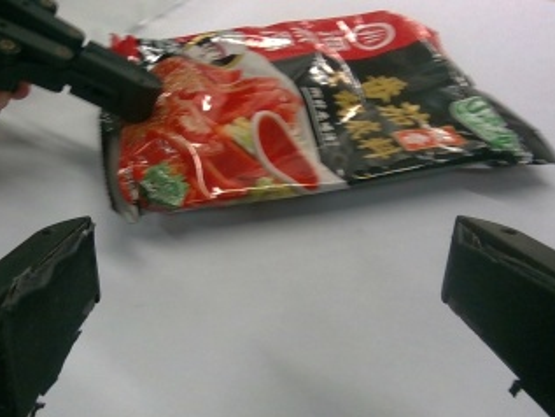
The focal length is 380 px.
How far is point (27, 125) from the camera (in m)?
0.245
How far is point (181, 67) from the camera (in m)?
0.216
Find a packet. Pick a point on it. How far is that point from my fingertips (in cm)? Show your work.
Where the fingertips would meet: pixel (267, 232), depth ≈ 11.2 cm
Packet: pixel (310, 107), depth ≈ 20.5 cm
Ahead = object depth - fingertip depth = 20.5 - 11.2 = 9.3 cm
Right of the fingertips ≈ 3.1 cm
Down from the fingertips ≈ -6.1 cm
Total distance = √(ahead² + right² + down²) = √(9.3² + 3.1² + (-6.1)²) = 11.5 cm
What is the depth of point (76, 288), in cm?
8.1
